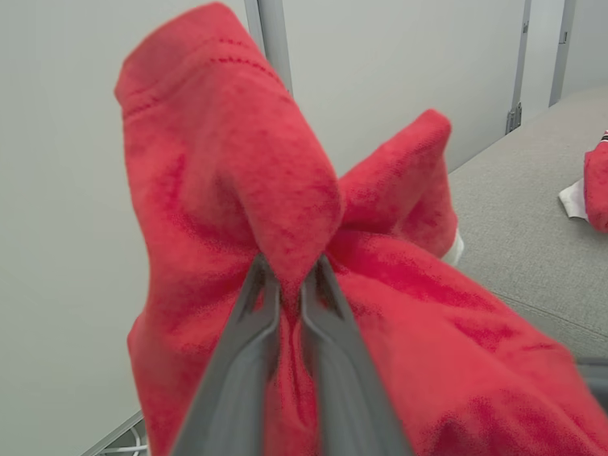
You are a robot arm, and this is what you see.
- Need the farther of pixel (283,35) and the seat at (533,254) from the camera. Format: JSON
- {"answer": "pixel (283,35)"}
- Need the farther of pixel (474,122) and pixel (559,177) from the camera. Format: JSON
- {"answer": "pixel (474,122)"}
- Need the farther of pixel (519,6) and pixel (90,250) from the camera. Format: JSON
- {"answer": "pixel (519,6)"}
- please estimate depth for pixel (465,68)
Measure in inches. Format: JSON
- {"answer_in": 45.5}
